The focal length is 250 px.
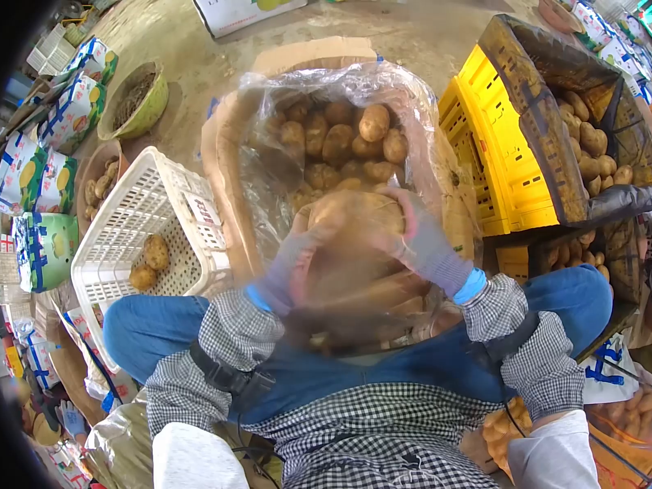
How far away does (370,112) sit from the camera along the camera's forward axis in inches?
19.57

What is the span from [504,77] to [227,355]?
2.061ft

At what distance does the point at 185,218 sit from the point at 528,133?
0.640m

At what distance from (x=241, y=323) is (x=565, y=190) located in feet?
1.584

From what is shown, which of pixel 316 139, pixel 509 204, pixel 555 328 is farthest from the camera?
pixel 316 139

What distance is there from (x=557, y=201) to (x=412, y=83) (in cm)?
33.7

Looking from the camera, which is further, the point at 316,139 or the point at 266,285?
the point at 316,139

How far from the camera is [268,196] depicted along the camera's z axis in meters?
0.527

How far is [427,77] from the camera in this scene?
0.684 m

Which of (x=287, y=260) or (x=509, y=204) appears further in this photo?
(x=509, y=204)

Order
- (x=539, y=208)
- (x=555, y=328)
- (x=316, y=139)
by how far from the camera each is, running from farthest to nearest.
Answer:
(x=316, y=139), (x=539, y=208), (x=555, y=328)

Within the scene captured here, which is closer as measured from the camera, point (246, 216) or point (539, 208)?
point (539, 208)

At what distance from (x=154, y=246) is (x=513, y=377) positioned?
925 mm

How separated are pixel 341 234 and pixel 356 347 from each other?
0.479 meters

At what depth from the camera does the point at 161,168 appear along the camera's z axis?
0.430 m

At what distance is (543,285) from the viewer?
26.2cm

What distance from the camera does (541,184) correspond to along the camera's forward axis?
12.19 inches

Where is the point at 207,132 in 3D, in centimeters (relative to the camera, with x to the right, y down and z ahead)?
(-29.1, -26.4, 50.9)

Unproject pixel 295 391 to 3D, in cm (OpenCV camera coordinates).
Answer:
(-5.5, 23.4, 35.0)

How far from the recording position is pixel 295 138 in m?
0.548

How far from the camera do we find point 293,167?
570mm

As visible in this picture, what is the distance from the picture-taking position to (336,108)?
0.573 meters

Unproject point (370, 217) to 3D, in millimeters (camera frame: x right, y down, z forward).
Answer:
(50, -30, 275)
